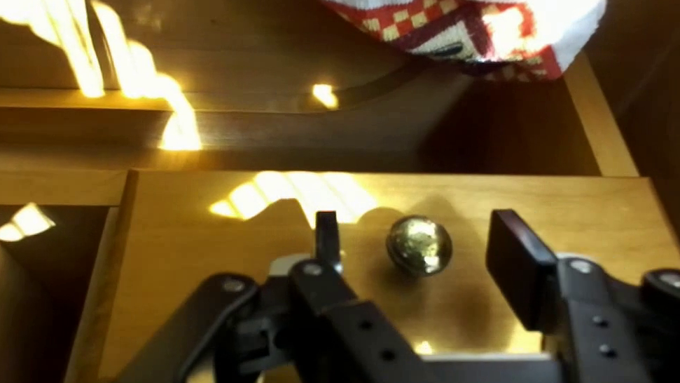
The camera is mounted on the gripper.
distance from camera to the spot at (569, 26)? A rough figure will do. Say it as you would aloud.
twenty-three centimetres
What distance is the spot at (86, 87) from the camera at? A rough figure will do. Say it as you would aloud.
thirty-eight centimetres
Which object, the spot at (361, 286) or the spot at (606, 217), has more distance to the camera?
the spot at (606, 217)
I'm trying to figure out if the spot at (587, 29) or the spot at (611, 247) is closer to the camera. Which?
the spot at (611, 247)
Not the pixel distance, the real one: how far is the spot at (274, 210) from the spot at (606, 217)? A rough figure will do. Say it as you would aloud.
thirteen centimetres
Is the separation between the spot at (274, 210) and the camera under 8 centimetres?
no
